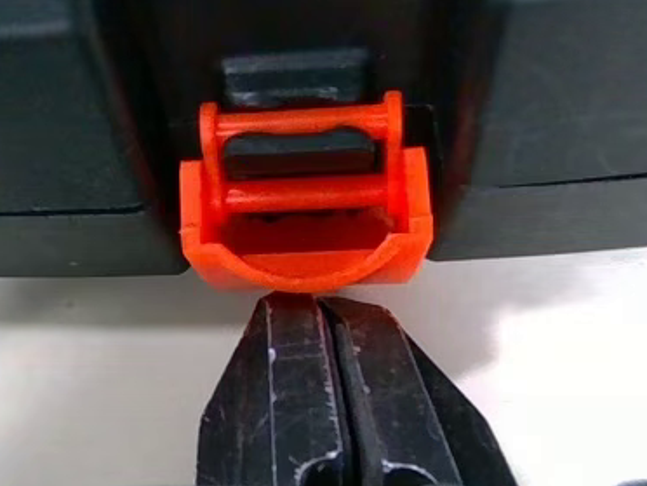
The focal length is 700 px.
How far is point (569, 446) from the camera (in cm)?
9.7
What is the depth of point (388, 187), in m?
0.069
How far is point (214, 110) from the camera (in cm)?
6.8
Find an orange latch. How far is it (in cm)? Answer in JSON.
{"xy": [317, 251], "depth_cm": 7.5}
